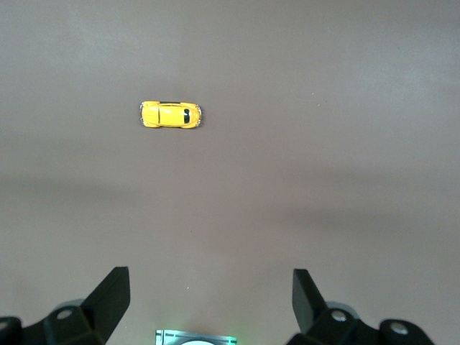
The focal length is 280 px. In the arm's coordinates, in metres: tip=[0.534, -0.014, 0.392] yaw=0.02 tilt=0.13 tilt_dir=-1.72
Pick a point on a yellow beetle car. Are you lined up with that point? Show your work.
Yellow beetle car: at (157, 114)
Spot straight below the gripper: (228, 155)
Offset right in the picture ~ -0.126 m
Offset up in the picture ~ 0.081 m
Picture right, in the arm's axes = (cos(yaw), sin(yaw)) = (cos(0.02), sin(0.02)) = (1.000, 0.020)
Picture up, in the arm's axes = (-sin(yaw), cos(yaw)) = (-0.020, 1.000)
Move = offset right * picture right + offset up * picture up = -0.126 * (1.000, 0.020) + 0.081 * (-0.020, 1.000) = (-0.128, 0.078) m
Goal = tip + move = (0.534, -0.014) + (-0.128, 0.078) = (0.406, 0.064) m
Distance to move = sqrt((-0.128)**2 + 0.078**2) = 0.150 m
Lined up (within 0.02 m)? 0.150 >= 0.02, so no
